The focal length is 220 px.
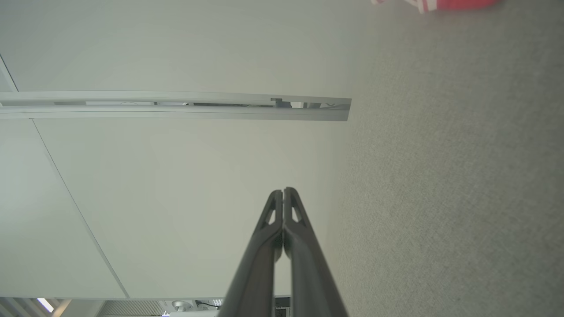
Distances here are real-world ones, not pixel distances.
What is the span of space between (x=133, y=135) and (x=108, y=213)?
0.346 m

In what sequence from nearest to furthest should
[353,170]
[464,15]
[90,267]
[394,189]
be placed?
[464,15] < [394,189] < [353,170] < [90,267]

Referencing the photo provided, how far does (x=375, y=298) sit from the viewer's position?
10.09 inches

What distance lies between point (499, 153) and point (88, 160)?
936 mm

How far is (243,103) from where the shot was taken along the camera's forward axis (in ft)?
2.078

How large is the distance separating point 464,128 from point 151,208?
2.954ft

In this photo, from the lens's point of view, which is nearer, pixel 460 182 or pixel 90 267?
pixel 460 182

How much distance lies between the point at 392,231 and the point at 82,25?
2.649 ft

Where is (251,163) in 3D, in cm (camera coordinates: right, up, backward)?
(-9.9, 4.5, -73.1)

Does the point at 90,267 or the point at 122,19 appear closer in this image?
the point at 122,19

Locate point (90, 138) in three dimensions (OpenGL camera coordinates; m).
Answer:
(-0.585, 0.116, -0.650)

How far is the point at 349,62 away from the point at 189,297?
119.8 centimetres

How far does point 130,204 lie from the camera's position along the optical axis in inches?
30.75

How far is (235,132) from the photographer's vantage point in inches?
26.74

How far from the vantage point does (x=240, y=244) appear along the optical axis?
35.78 inches

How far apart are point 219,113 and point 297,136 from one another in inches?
9.80

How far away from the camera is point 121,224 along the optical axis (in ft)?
2.689

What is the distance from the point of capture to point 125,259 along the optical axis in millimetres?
913

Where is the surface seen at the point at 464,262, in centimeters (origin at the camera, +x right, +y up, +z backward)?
(12.5, -5.9, -14.3)

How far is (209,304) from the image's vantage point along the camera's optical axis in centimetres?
137.4

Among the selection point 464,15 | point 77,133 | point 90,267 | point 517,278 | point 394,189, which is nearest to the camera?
point 517,278

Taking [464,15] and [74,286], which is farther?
[74,286]

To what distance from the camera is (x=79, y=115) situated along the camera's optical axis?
0.616 metres
